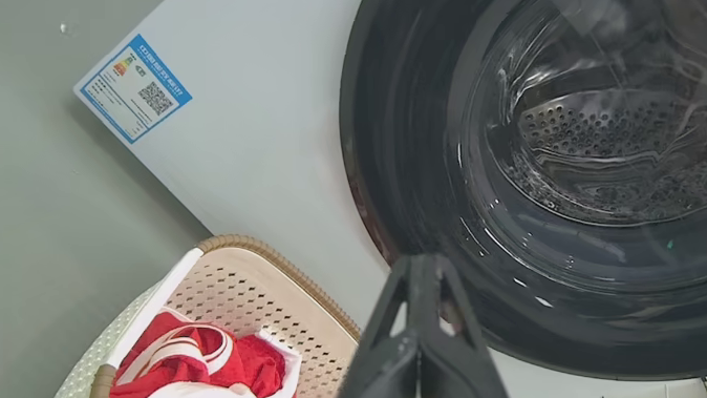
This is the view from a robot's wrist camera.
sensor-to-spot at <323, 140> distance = 486 millimeters
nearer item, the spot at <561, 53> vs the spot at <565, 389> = the spot at <561, 53>
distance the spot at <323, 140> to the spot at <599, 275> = 298 millimeters
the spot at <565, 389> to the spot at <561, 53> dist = 371 millimeters
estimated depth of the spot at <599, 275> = 478 millimeters
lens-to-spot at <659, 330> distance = 454 millimeters
